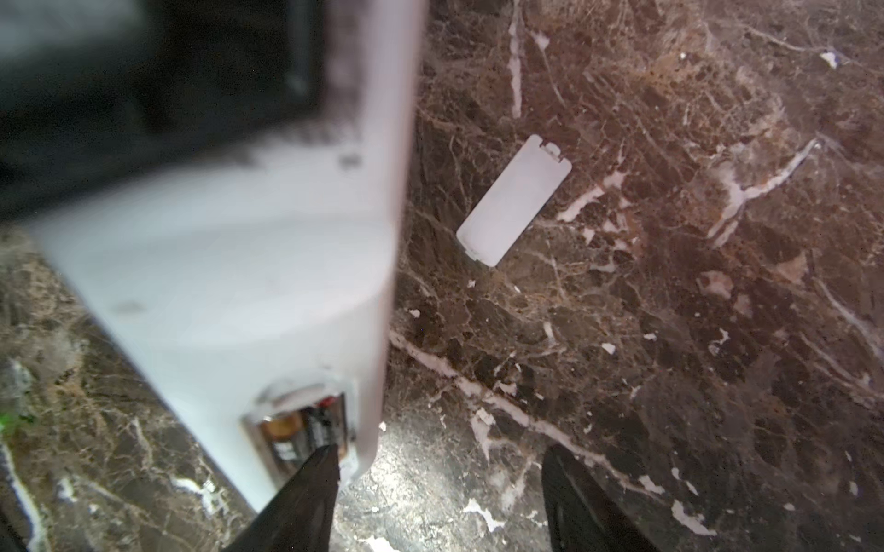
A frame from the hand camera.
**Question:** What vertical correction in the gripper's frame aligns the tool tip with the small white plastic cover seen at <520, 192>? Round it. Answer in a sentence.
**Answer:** The gripper's vertical error to the small white plastic cover seen at <520, 192>, expressed in its own frame, is 6 centimeters up.

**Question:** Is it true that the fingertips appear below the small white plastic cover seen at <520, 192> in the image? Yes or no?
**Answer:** Yes.

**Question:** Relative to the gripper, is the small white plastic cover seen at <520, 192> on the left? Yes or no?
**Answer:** no

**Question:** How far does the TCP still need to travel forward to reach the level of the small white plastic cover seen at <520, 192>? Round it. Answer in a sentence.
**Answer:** The axial distance from the jaws to the small white plastic cover seen at <520, 192> is 9 centimeters.

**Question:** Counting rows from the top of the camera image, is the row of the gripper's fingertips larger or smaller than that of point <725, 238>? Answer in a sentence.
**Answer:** The row number is larger for the gripper's fingertips.

